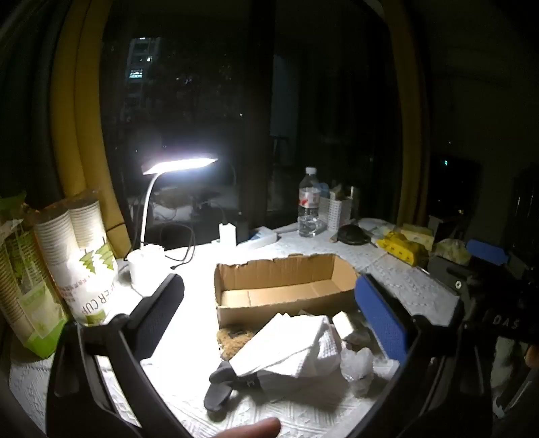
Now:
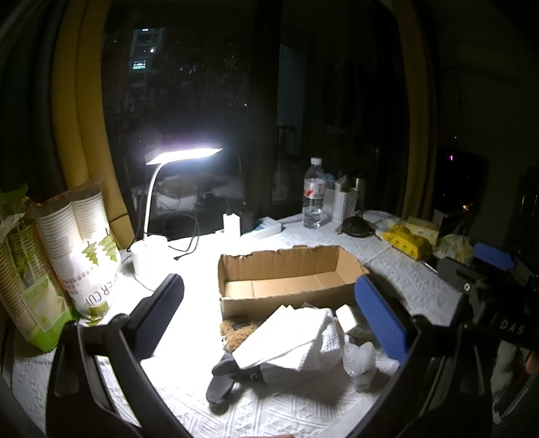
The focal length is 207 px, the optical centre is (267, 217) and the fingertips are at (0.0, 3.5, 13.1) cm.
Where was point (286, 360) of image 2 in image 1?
[283, 367]
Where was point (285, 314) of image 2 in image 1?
[281, 322]
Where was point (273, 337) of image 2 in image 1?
[269, 345]
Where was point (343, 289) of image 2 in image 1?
[339, 297]
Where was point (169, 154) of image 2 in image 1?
[165, 164]
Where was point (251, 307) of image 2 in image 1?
[247, 315]
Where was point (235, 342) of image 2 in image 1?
[231, 350]
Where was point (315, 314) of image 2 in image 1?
[311, 321]
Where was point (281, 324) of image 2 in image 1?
[277, 332]
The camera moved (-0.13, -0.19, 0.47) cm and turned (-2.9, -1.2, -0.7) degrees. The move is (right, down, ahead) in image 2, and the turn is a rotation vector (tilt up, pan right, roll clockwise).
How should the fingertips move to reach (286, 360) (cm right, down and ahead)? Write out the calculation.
In image 1: (283, 367)
Lens distortion: too large to triangulate
Depth by eye ≈ 20.2 cm
Right of the camera ≈ 2.2 cm
Down from the camera ≈ 17.1 cm
Offset = (right, down, depth) − fingertips = (2.2, 17.1, 20.2) − (0.0, 3.5, 13.1) = (2.2, 13.6, 7.1) cm
If I closed now, would that point be between the fingertips? no
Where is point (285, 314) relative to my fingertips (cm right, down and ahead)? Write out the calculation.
In image 1: (281, 322)
Lens distortion: small
Without the rotation = (281, 322) rotated by (2.9, 1.2, 0.7) degrees = (284, 309)
Shift in y = 309 − 314 = -5 px, too small to triangulate
Depth by eye ≈ 26.3 cm
Right of the camera ≈ 2.4 cm
Down from the camera ≈ 13.5 cm
Offset = (right, down, depth) − fingertips = (2.4, 13.5, 26.3) − (0.0, 3.5, 13.1) = (2.4, 10.0, 13.2) cm
If I closed now, would that point be between the fingertips? no
